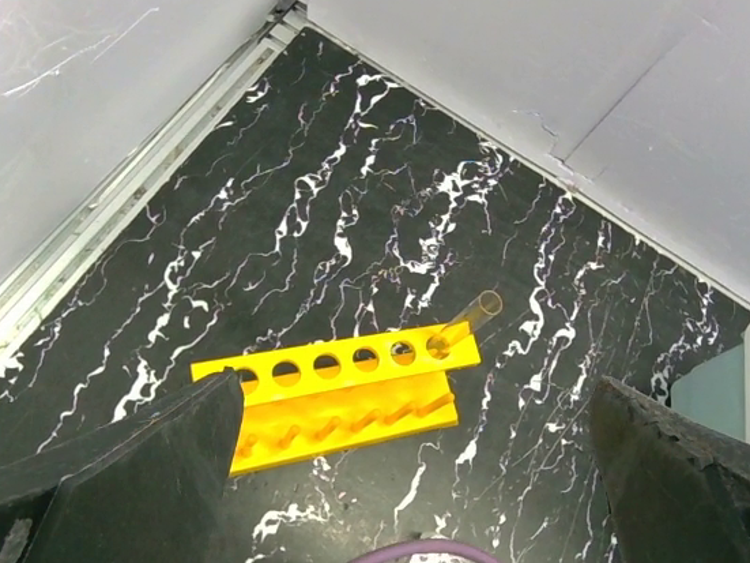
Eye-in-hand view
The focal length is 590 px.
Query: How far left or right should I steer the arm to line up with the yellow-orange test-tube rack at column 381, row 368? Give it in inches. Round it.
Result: 1 in left, roughly.
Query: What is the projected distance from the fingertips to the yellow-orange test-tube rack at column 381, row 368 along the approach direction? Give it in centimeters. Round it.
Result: 19 cm forward.
